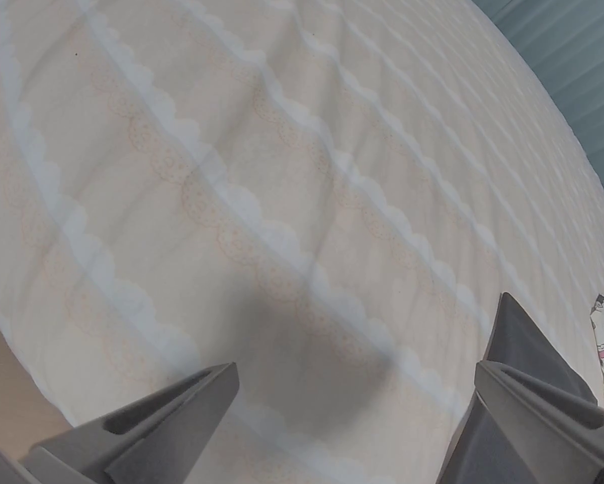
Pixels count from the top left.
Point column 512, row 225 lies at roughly 9in from the camera.
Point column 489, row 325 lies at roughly 7in from the camera.
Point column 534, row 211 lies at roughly 11in from the camera.
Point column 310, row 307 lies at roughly 6in from the camera.
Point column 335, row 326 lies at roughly 6in from the camera.
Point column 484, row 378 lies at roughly 3in from the camera.
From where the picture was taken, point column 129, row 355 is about 4in away.
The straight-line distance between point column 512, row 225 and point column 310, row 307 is 10in.
